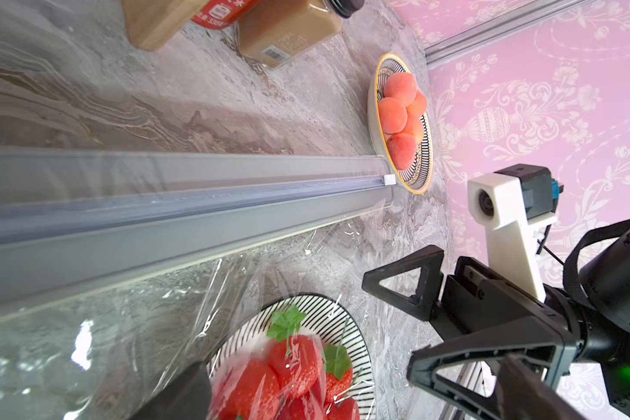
[request] The plastic wrap seen at (45, 378) within 33cm of the fingers' ends? (yes/no)
[reply] Yes.
[request] Seen from my wrist camera, is the red can above or below my line, and how far? Report lengths in cm.
[reply] 10.9cm up relative to the gripper axis.
[request] How much more forward travel do the fingers need to be level with the red can? Report lengths in cm.
[reply] Close to 17.9cm.
[request] On which side, left or right, of the fingers is the red can?
[reply] From what I can see, left.
